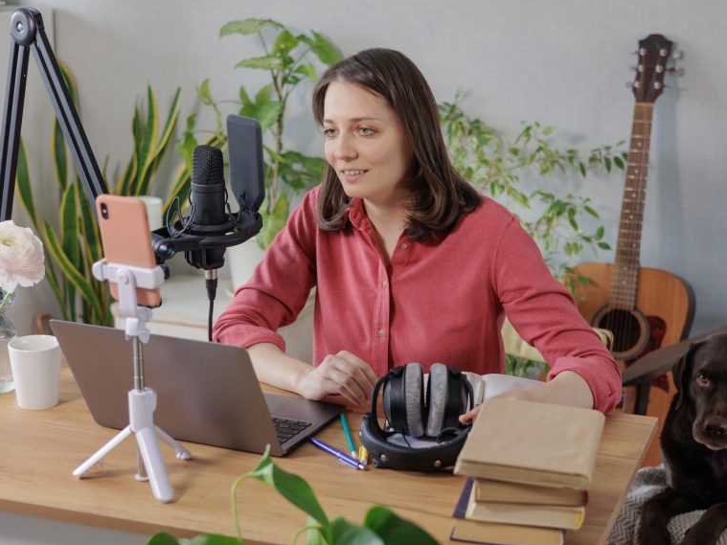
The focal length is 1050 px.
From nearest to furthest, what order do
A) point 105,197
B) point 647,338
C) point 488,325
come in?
point 105,197 < point 488,325 < point 647,338

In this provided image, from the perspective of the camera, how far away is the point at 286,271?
6.71 feet

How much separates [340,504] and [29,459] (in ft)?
1.54

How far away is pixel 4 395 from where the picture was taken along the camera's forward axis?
1757 millimetres

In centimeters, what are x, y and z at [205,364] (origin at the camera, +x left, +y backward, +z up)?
(22, -145, -13)

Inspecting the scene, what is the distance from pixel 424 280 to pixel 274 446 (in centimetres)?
55

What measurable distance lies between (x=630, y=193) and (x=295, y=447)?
1.85 metres

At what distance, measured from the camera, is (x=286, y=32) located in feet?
10.7

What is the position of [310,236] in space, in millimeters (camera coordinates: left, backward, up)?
(103, -2062, 72)

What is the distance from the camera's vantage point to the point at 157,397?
5.02 feet

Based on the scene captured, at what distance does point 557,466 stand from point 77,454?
0.70m

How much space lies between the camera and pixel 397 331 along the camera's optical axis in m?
1.97

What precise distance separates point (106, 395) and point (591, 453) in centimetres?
73

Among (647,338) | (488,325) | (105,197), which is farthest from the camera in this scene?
(647,338)

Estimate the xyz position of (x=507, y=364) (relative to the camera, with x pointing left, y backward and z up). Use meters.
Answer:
(-0.45, -3.26, -0.29)

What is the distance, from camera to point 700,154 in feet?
10.3

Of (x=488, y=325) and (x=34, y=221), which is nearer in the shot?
(x=488, y=325)

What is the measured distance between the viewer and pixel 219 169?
1.55m

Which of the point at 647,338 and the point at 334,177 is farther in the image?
the point at 647,338

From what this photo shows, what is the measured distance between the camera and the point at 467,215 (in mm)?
1938

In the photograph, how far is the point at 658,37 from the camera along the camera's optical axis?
3058 millimetres

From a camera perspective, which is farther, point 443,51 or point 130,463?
point 443,51

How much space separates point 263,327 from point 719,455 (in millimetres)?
937
